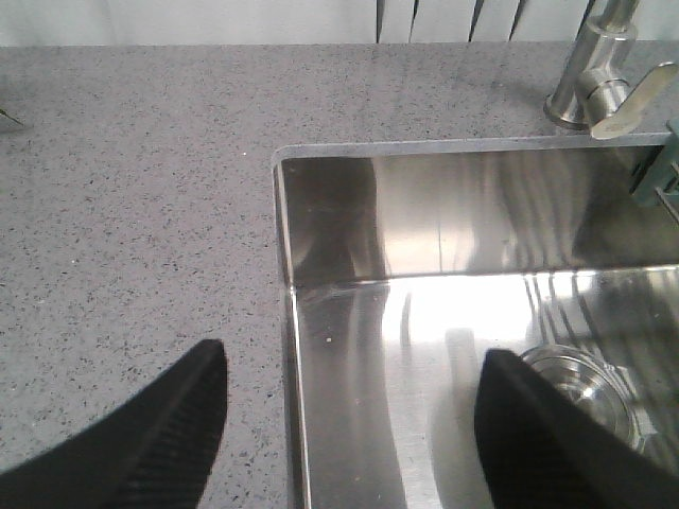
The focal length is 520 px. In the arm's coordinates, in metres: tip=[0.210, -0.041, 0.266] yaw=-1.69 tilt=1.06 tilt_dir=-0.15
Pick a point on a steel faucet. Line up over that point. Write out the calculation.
Steel faucet: at (592, 98)
Going straight down, the gripper lands: below the picture
Gap right in the picture ≈ 0.240 m
Gap up in the picture ≈ 0.313 m
Picture right, in the arm's axes = (cos(yaw), sin(yaw)) = (cos(-1.69), sin(-1.69)) = (-0.119, -0.993)
Picture up, in the arm's axes = (-sin(yaw), cos(yaw)) = (0.993, -0.119)
Move = gap right × picture right + gap up × picture up = 0.240 × (-0.119, -0.993) + 0.313 × (0.993, -0.119) = (0.282, -0.276) m
Target = tip + move = (0.210, -0.041) + (0.282, -0.276) = (0.492, -0.317) m
Length of the move = √(0.282² + (-0.276)²) = 0.395 m
Already lined up (within 0.02 m)? 0.395 ≥ 0.02, so no
